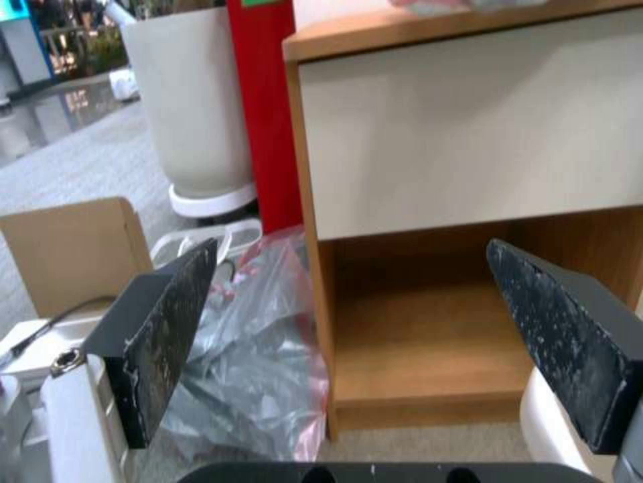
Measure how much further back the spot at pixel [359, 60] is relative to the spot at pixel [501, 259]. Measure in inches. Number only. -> 7.4
